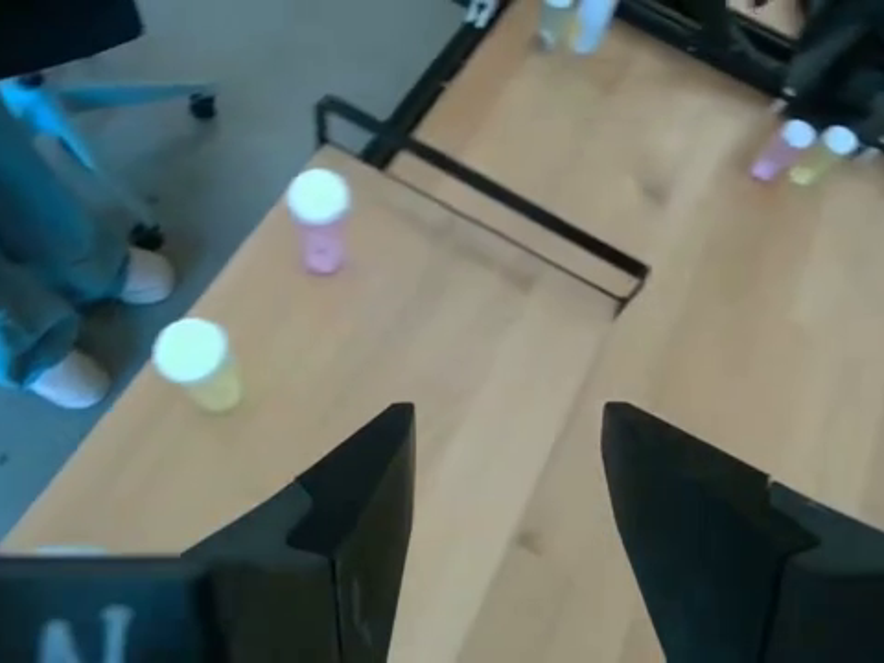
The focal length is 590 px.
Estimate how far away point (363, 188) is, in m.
0.344
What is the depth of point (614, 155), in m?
0.572
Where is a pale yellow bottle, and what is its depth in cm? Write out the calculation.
Pixel: (194, 360)
Edges: (183, 388), (225, 334)
Span in the image = √((225 − 183)² + (388 − 334)²) = 68 px
Actual span ≈ 2.6 cm
Depth = focal length × actual span / span in the image = 590 × 2.6 / 68 = 22.6 cm
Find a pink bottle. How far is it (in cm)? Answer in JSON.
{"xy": [796, 137], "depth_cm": 53.5}
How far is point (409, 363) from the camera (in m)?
0.308
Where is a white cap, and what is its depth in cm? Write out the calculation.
Pixel: (317, 194)
Edges: (288, 197), (348, 197)
Span in the image = 348 − 288 = 60 px
Actual span ≈ 2.7 cm
Depth = focal length × actual span / span in the image = 590 × 2.7 / 60 = 26.6 cm
